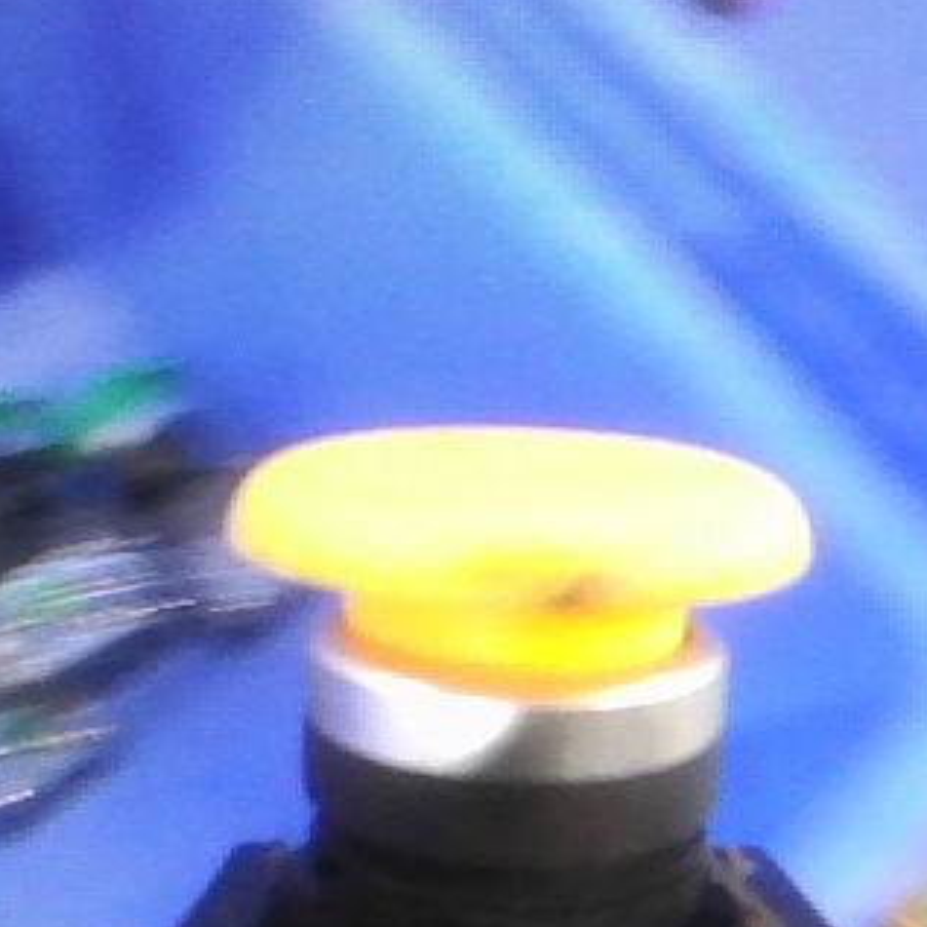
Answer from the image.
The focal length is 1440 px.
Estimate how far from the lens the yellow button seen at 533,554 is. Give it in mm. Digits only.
88

